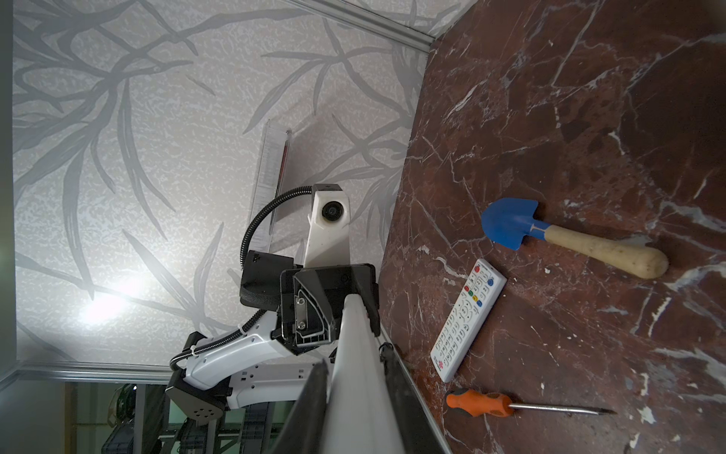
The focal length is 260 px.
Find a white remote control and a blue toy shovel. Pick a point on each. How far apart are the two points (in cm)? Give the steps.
White remote control: at (485, 282), depth ≈ 34.9 cm
Blue toy shovel: at (508, 221), depth ≈ 33.7 cm
Difference across the image ≈ 8.2 cm
Depth difference = 34.9 - 33.7 = 1.2 cm
Distance = √(difference across the image² + depth difference²) = √(8.2² + 1.2²) = 8.3 cm
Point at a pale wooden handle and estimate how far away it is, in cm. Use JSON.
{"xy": [641, 260], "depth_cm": 19.5}
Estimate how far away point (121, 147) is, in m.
0.64
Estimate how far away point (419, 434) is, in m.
0.06
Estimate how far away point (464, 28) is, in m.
0.53
